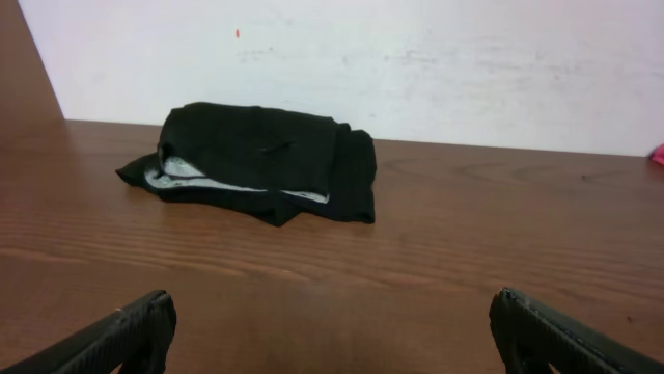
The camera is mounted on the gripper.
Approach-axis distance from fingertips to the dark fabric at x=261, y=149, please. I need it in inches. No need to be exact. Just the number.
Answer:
15
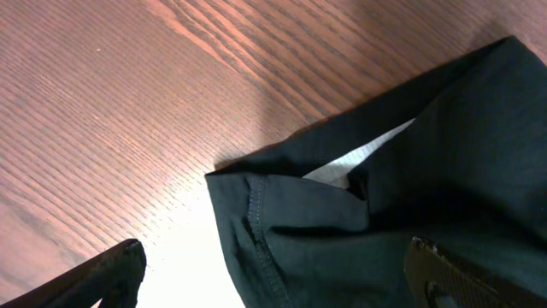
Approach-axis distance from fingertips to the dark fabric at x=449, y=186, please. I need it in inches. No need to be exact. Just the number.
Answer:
4
